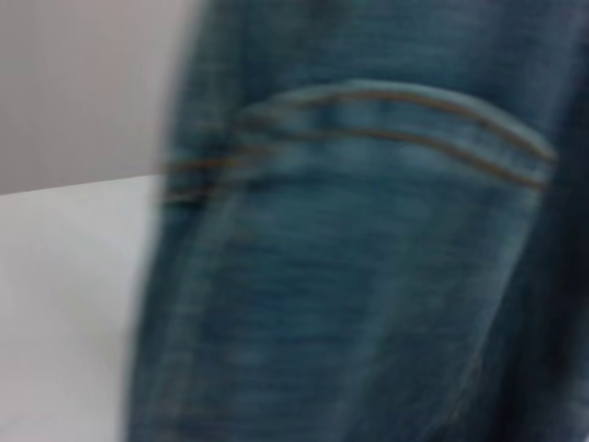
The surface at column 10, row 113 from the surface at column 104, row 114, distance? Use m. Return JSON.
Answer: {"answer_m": 0.094}
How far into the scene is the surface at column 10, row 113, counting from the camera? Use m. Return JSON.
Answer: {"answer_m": 0.590}
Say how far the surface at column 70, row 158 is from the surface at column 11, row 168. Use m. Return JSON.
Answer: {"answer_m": 0.060}
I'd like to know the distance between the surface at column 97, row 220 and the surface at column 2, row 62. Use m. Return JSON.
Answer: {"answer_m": 0.191}
